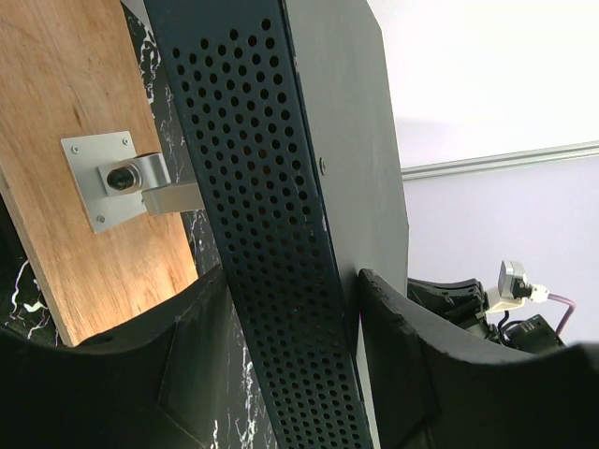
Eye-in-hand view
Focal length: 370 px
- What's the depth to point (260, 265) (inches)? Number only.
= 5.1
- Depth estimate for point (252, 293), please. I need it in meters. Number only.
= 0.135
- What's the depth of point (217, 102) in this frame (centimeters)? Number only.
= 11.2
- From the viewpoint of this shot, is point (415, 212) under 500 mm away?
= Nope
